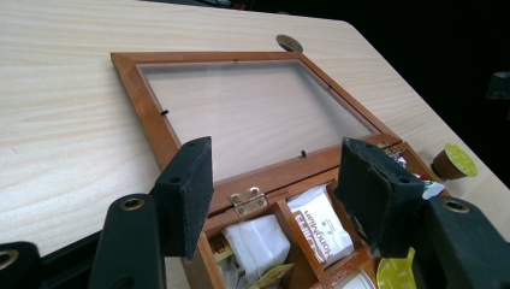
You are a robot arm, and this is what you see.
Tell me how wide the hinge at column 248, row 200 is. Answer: 0.014 m.
